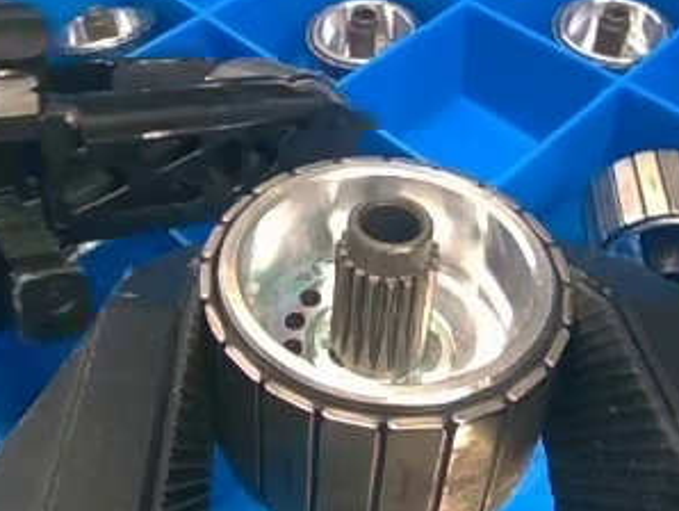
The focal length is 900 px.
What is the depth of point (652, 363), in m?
0.072
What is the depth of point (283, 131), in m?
0.174
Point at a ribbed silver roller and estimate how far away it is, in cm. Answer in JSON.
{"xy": [386, 304], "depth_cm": 8.0}
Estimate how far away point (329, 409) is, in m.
0.074
